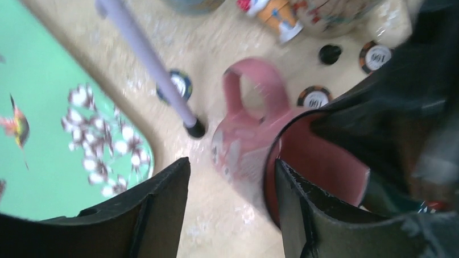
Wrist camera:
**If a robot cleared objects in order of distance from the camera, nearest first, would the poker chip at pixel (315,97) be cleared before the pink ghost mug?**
no

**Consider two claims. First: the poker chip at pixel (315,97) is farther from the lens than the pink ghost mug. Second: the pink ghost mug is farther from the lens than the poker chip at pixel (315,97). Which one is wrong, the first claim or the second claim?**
the second claim

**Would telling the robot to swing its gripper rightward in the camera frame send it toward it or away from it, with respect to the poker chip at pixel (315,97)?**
toward it

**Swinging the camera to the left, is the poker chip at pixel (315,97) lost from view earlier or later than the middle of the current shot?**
earlier

